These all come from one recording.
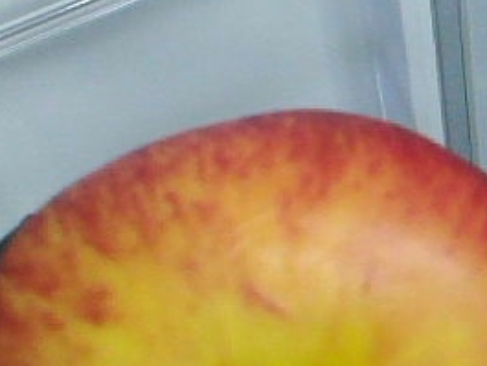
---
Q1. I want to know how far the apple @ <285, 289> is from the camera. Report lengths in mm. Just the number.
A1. 81

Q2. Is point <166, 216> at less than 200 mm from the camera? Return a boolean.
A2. true

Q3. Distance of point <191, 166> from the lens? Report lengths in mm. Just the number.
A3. 92

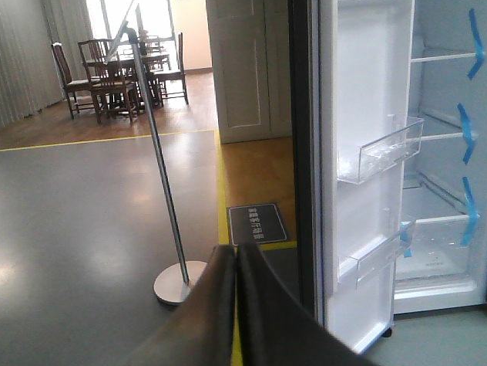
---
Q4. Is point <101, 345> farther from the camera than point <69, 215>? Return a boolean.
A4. false

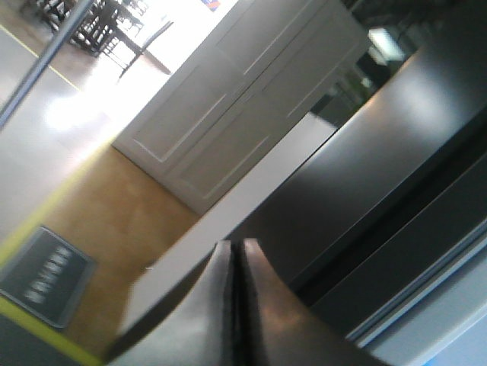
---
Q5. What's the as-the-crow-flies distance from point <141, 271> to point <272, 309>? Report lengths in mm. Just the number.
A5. 1919

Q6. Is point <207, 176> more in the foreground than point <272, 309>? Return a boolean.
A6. false

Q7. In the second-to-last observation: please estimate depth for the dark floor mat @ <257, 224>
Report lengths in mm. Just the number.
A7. 2062

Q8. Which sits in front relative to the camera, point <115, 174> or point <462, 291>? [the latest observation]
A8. point <462, 291>

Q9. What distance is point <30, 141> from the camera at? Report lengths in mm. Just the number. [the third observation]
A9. 2029

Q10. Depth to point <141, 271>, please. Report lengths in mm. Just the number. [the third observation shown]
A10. 1874

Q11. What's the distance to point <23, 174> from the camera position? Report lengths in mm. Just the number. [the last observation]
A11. 1765

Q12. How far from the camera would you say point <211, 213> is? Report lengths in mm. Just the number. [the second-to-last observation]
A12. 2218

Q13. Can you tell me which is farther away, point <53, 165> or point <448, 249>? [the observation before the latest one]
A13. point <53, 165>

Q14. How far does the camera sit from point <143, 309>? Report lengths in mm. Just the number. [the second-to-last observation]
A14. 1506

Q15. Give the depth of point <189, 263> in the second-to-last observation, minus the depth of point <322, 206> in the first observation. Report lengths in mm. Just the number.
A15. 1634

